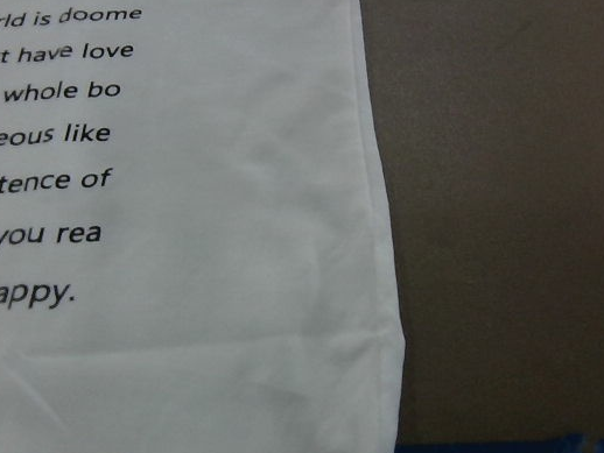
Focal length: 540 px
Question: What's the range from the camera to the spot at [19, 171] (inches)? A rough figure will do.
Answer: 8 inches.

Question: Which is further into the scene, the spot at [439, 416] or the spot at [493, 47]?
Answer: The spot at [493, 47].

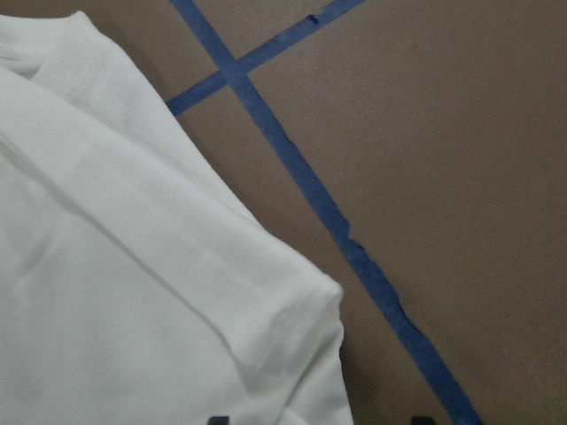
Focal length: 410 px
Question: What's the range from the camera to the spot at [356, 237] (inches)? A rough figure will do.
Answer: 7 inches.

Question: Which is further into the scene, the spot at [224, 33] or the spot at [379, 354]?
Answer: The spot at [224, 33].

